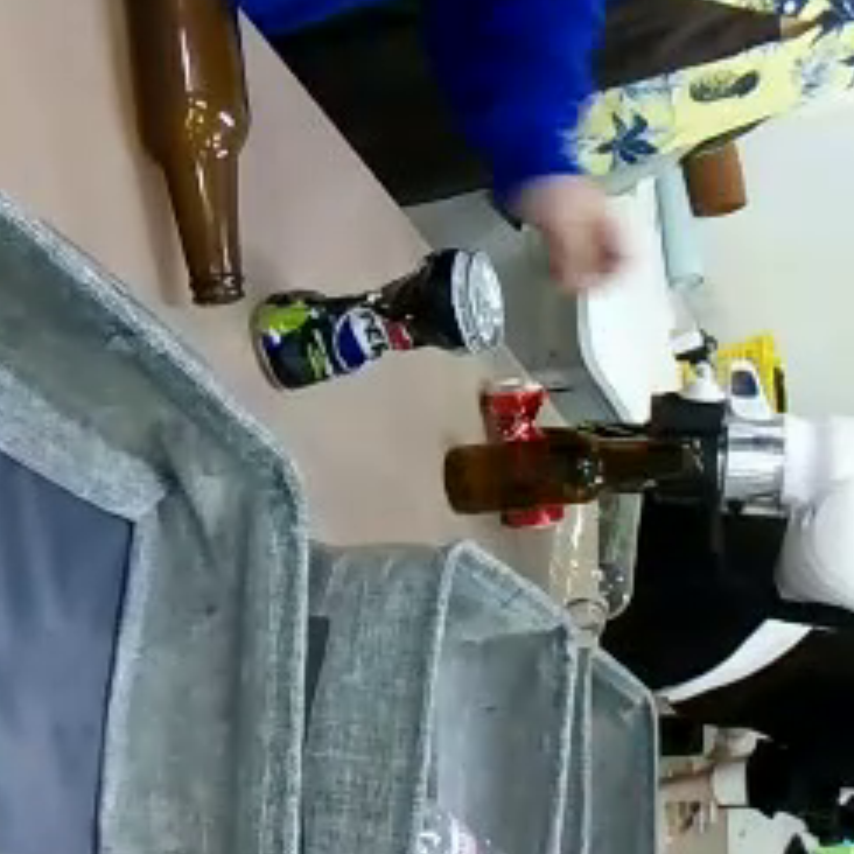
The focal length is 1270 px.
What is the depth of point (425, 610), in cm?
59.6
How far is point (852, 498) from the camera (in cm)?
94.7
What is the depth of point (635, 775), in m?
1.19
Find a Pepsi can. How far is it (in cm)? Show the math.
Pixel: (376, 330)
Opposite edges: (253, 343), (503, 292)
Size in pixels = √((503 − 253)² + (343 − 292)²) = 255 px
Physical size ≈ 13.9 cm
Distance = focal length × physical size ÷ size in pixels = 1270 × 13.9 ÷ 255 = 69.2 cm
